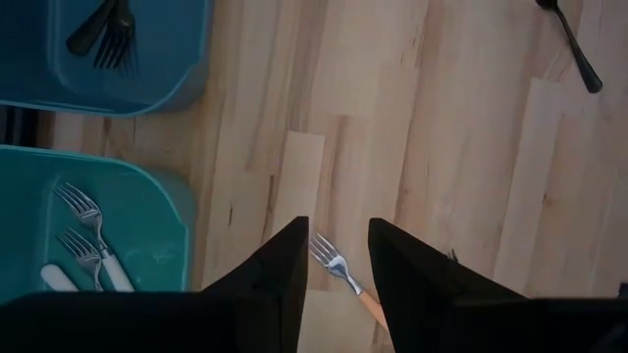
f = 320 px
> If this picture were projected onto a translucent screen, which side would the white handle at pixel (116, 276) be on for someone watching from behind it: right or left?
right
> If the arm slides the white handle at pixel (116, 276) to the right in the image, does that move it away from or toward the black utensil at pixel (592, 79)?
toward
> If grasping right here misses the black utensil at pixel (592, 79), was the gripper too far to the right or left in the camera view?
left
